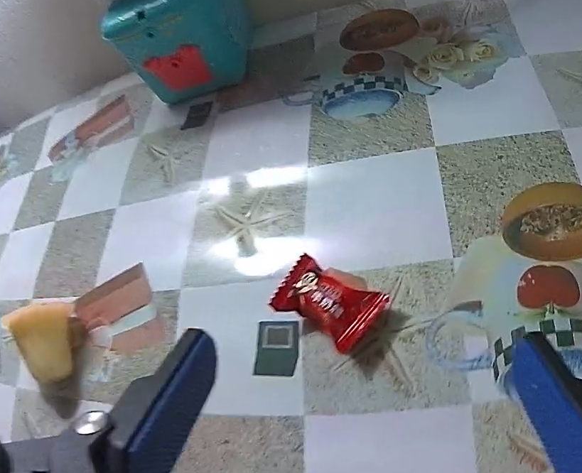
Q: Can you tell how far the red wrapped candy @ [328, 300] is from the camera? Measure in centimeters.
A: Estimated at 17.0cm.
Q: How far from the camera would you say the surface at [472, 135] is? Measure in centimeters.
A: Roughly 20.0cm from the viewpoint.
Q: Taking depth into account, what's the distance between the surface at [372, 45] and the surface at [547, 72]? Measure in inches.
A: Estimated: 4.4in.
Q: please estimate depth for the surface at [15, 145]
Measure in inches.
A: It's roughly 14.9in from the lens.
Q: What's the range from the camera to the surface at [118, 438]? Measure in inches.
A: 2.8in, roughly.
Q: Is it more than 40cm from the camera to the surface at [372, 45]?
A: no
